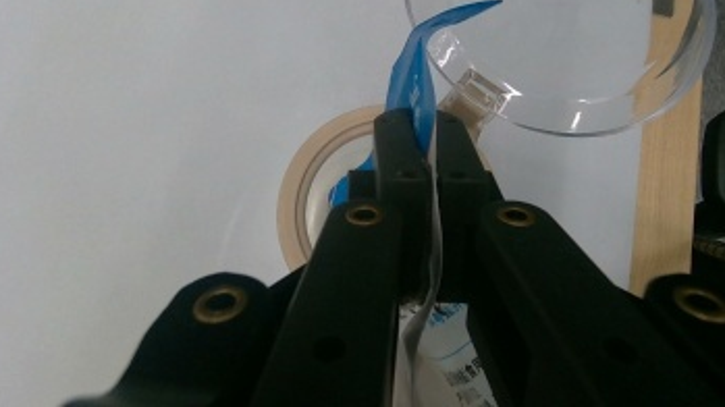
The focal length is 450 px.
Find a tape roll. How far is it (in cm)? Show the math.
Pixel: (325, 158)
Opposite edges: (280, 243), (357, 110)
Size in the image = √((357 - 280)² + (243 - 110)²) = 154 px
Physical size ≈ 5.4 cm
Depth = focal length · physical size / size in the image = 450 · 5.4 / 154 = 15.8 cm
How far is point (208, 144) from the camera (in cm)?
24.8
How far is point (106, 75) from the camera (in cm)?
25.1
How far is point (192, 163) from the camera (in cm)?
24.5
